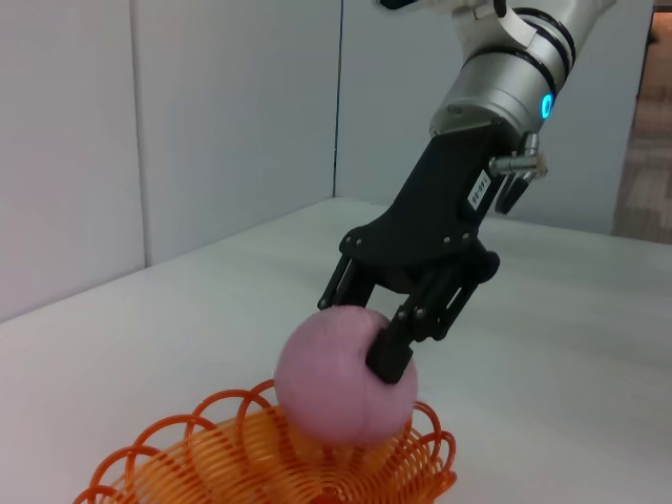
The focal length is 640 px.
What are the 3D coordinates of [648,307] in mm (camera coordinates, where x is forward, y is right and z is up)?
(560, 277, -45)

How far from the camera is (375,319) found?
0.930ft

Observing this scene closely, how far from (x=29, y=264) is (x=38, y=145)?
0.301ft

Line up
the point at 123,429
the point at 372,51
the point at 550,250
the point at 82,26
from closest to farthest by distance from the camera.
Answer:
the point at 123,429
the point at 82,26
the point at 550,250
the point at 372,51

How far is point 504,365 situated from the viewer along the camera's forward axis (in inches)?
17.58

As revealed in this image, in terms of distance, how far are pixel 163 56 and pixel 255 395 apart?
380mm

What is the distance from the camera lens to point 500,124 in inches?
11.99

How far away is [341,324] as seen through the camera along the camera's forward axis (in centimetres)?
28.1

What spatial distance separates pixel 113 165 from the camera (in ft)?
1.825

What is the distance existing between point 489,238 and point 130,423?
500 mm

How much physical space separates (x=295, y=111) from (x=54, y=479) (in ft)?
1.866

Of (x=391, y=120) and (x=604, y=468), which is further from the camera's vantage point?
(x=391, y=120)

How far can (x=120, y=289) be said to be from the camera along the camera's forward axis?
56.1 cm

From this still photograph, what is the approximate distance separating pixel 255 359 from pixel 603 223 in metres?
0.545

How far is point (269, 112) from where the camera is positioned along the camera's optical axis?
748 millimetres

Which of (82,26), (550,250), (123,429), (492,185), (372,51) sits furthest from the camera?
(372,51)

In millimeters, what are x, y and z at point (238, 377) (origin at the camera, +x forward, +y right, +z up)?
(419, -59, -80)

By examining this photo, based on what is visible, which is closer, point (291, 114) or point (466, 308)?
point (466, 308)

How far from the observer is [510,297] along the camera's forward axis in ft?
1.870

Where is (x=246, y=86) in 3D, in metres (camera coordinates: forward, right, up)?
(0.700, -0.090, 0.184)

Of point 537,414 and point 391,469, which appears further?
point 537,414

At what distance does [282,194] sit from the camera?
807 millimetres

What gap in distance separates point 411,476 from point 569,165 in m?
0.608
